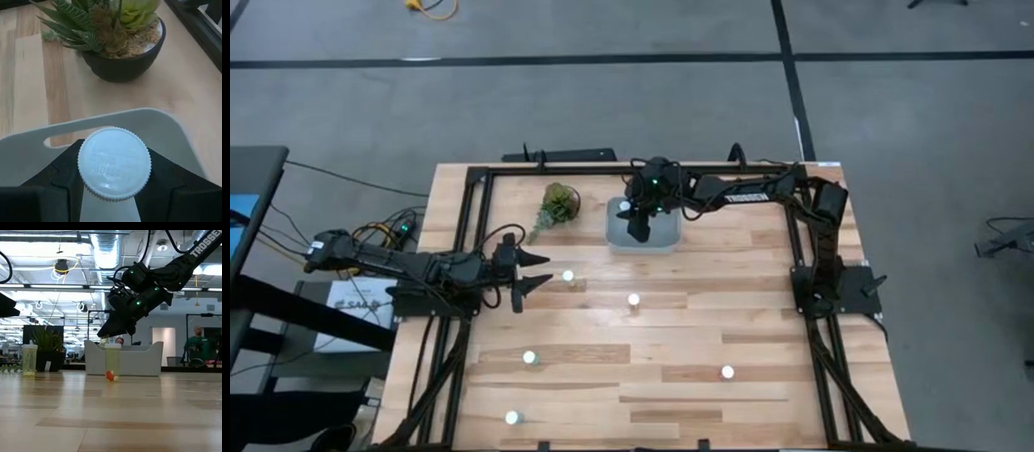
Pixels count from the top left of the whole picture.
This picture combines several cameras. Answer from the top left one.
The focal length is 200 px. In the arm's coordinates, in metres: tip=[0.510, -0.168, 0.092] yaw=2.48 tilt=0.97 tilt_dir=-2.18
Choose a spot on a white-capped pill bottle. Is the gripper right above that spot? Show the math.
White-capped pill bottle: pixel (114, 161)
Spot straight below the gripper: (106, 190)
Offset right in the picture ≈ 0.002 m
Offset up in the picture ≈ -0.022 m (measured parallel to the ground, though from here the point appears above the landing spot)
Picture right, in the arm's axes = (cos(yaw), sin(yaw)) = (cos(2.48), sin(2.48)) = (-0.789, 0.614)
Picture up, in the arm's axes = (-sin(yaw), cos(yaw)) = (-0.614, -0.789)
Move = offset right · picture right + offset up · picture up = 0.002 · (-0.789, 0.614) + (-0.022) · (-0.614, -0.789) = (0.012, 0.019) m
Target = tip + move = (0.510, -0.168) + (0.012, 0.019) = (0.522, -0.149) m
Distance to move = √(0.012² + 0.019²) = 0.022 m
Lined up (within 0.02 m)? 0.022 ≥ 0.02, so no
